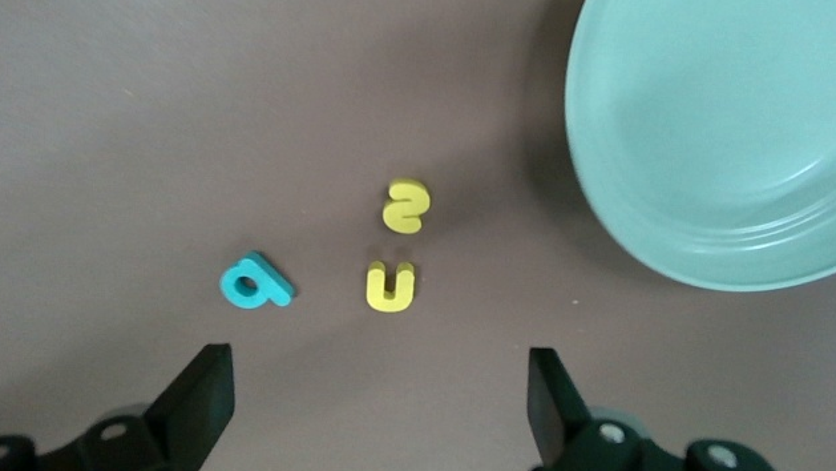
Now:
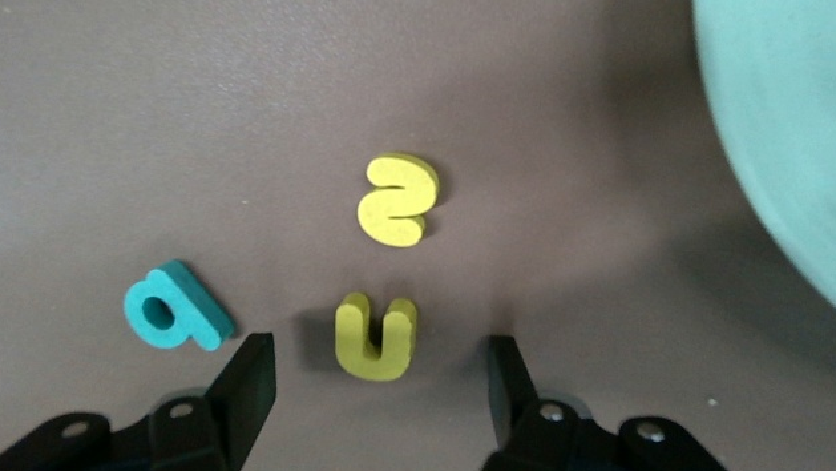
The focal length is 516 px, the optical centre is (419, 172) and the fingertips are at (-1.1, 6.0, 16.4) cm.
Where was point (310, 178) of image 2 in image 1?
[348, 195]
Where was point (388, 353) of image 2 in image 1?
[399, 295]
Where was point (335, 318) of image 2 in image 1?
[367, 278]
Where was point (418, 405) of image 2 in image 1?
[416, 323]
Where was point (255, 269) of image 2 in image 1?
[311, 253]
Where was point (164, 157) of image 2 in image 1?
[247, 185]
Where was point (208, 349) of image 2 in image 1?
[281, 305]
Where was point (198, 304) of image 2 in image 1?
[275, 278]
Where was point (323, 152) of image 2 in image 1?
[355, 178]
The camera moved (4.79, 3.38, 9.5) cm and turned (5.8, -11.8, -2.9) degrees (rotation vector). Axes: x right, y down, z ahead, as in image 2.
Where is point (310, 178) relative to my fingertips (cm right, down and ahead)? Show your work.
Match in image 1: (348, 195)
Lens distortion: small
Corrected for the turn = (348, 195) rotated by (-5.8, 11.8, 2.9) degrees = (452, 247)
Parallax in x = 452 - 310 = 142 px
Pixels from centre = 452 - 419 = 33 px
Depth = (focal length × move right - pixels from centre × move ahead) / parallax = (516 × 4.79 - 33 × 9.5) / 142 = (2471.64 - 313.5) / 142 = 2158.14 / 142 = 15.2 cm
Right of the camera = (x - centre x) × depth / focal length = (310 - 419) × 15.2 / 516 = -3.2 cm
Down from the camera = (y - centre y) × depth / focal length = (178 - 172) × 15.2 / 516 = 0.2 cm
Offset = (right, down, depth) - fingertips = (-3.2, 0.2, 15.2) - (-1.1, 6.0, 16.4) = (-2.1, -5.8, -1.2) cm
Between the fingers? no
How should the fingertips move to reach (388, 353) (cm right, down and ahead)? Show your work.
Match in image 1: (399, 295)
Lens distortion: small
Corrected for the turn = (399, 295) rotated by (-5.8, 11.8, 2.9) degrees = (499, 355)
Parallax in x = 499 - 388 = 111 px
Pixels from centre = 499 - 419 = 80 px
Depth = (focal length × move right - pixels from centre × move ahead) / parallax = (516 × 4.79 - 80 × 9.5) / 111 = (2471.64 - 760) / 111 = 1711.64 / 111 = 15.4 cm
Right of the camera = (x - centre x) × depth / focal length = (388 - 419) × 15.4 / 516 = -0.9 cm
Down from the camera = (y - centre y) × depth / focal length = (353 - 172) × 15.4 / 516 = 5.4 cm
Offset = (right, down, depth) - fingertips = (-0.9, 5.4, 15.4) - (-1.1, 6.0, 16.4) = (0.2, -0.6, -1.0) cm
Between the fingers? yes
